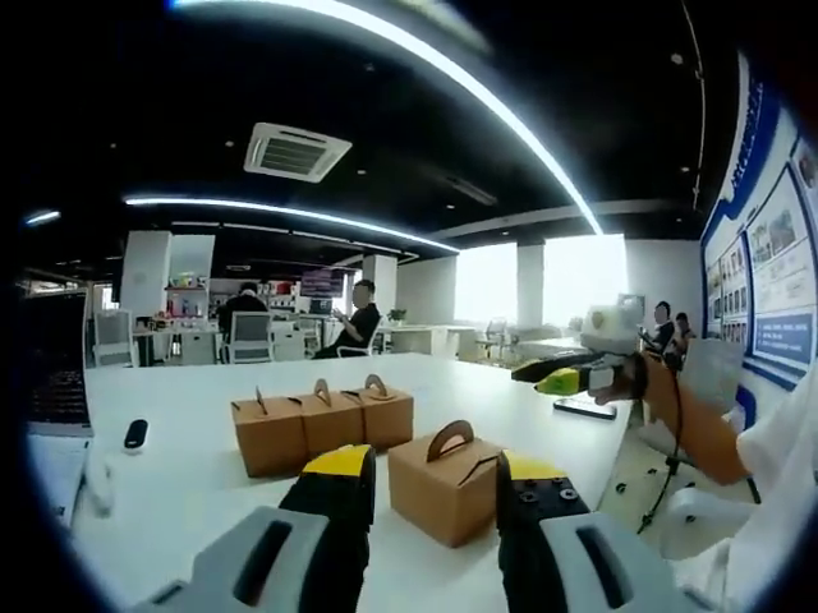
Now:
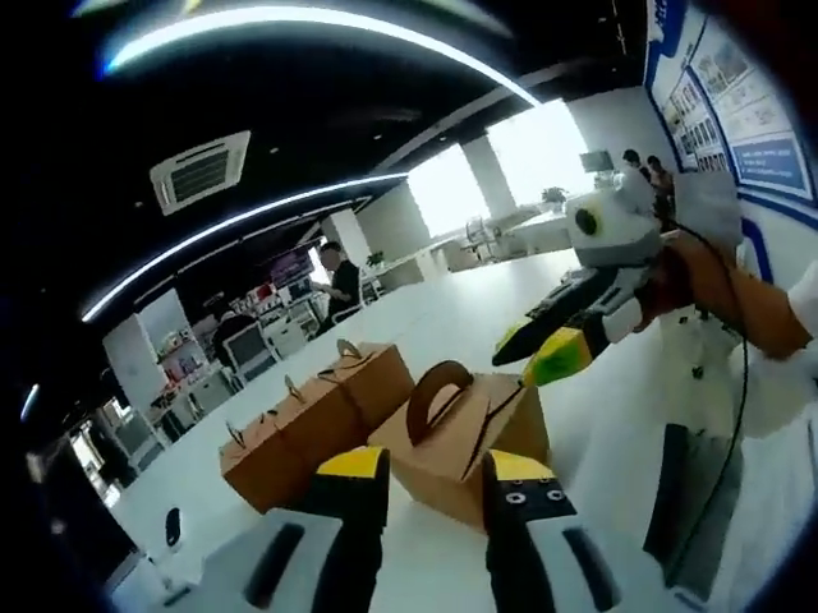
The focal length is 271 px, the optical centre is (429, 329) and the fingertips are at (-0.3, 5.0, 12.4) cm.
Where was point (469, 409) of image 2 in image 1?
[467, 455]
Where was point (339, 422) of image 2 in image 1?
[345, 435]
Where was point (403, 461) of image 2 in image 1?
[416, 468]
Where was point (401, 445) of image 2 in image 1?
[418, 458]
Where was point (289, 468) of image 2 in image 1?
[296, 445]
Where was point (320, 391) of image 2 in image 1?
[343, 404]
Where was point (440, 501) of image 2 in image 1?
[422, 513]
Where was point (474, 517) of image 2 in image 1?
[448, 535]
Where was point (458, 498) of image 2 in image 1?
[443, 505]
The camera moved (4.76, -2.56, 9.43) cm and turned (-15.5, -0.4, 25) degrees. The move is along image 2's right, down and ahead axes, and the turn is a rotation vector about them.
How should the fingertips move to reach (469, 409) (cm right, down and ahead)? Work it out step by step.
Match in image 1: (467, 455)
Lens distortion: too large to triangulate
Depth ≈ 17.4 cm
Right of the camera ≈ 2.7 cm
Down from the camera ≈ 5.3 cm
From the fingertips = (right, down, depth) - fingertips = (2.7, 5.3, 17.4) - (-0.3, 5.0, 12.4) = (3.0, 0.3, 5.0) cm
Would the fingertips close on that exact spot? no
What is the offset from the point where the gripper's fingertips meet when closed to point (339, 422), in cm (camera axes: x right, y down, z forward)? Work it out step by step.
Match in image 1: (345, 435)
Lens distortion: too large to triangulate
Depth ≈ 30.7 cm
Right of the camera ≈ -11.1 cm
Down from the camera ≈ 11.4 cm
From the fingertips = (right, down, depth) - fingertips = (-11.1, 11.4, 30.7) - (-0.3, 5.0, 12.4) = (-10.8, 6.4, 18.3) cm
Would the fingertips close on that exact spot? no
